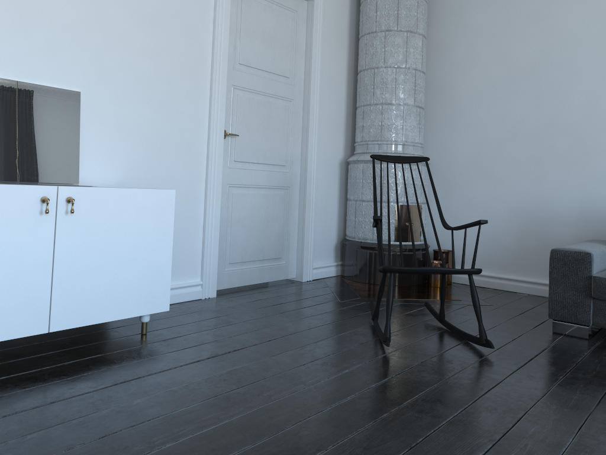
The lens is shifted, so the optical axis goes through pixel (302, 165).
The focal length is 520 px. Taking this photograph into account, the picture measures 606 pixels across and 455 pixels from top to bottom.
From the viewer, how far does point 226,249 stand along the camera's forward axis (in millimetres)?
3746

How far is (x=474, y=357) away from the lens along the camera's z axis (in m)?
2.47

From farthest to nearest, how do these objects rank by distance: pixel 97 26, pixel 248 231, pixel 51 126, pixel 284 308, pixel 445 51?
pixel 445 51
pixel 248 231
pixel 284 308
pixel 97 26
pixel 51 126

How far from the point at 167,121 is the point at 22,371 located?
1.66 metres

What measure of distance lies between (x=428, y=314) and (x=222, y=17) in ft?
7.88

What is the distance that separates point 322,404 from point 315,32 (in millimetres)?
3196

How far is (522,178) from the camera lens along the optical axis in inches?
167

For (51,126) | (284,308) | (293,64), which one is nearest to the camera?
(51,126)

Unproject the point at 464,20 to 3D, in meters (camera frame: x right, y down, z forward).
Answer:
(1.44, -1.29, 4.64)

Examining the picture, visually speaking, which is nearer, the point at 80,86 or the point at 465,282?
the point at 80,86

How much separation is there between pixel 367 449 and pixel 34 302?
144 cm

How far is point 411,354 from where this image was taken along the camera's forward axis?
2473 mm

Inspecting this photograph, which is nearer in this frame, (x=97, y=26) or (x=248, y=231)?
(x=97, y=26)

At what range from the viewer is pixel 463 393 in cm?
201

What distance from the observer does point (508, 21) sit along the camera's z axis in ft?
14.4

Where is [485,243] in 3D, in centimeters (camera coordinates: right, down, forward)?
(154, 66, 440)

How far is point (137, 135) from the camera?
123 inches

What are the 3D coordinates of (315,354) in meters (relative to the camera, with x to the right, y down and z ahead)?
(0.06, 0.88, 2.41)

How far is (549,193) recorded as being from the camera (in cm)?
410

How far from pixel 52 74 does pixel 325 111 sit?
7.69ft

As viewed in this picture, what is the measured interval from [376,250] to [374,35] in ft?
5.99

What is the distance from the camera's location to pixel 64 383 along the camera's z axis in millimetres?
1952
